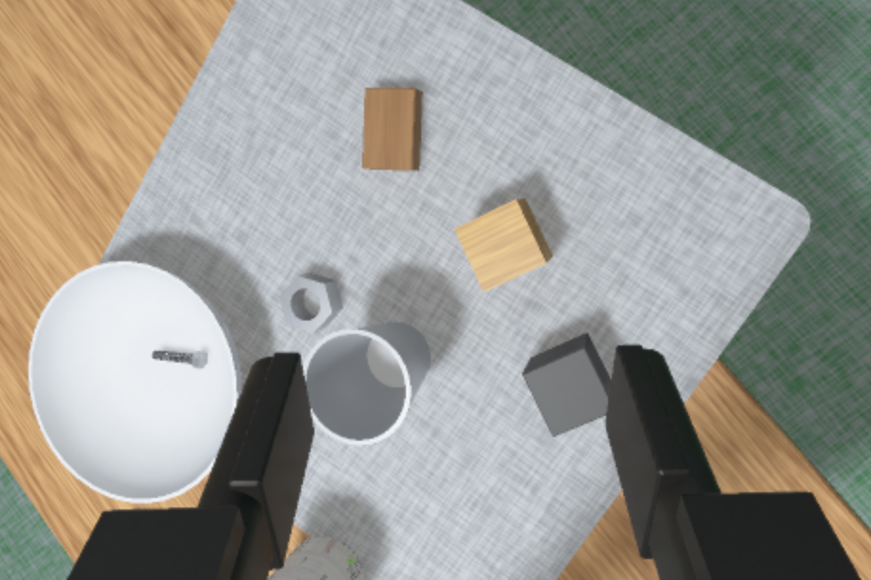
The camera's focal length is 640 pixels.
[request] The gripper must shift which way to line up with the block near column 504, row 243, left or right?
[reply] right
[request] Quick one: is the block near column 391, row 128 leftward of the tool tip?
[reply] yes
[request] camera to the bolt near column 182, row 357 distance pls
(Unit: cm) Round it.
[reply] 51
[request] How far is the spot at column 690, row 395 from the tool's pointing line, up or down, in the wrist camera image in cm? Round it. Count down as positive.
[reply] +22
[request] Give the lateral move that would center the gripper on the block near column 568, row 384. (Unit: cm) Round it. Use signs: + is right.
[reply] +7
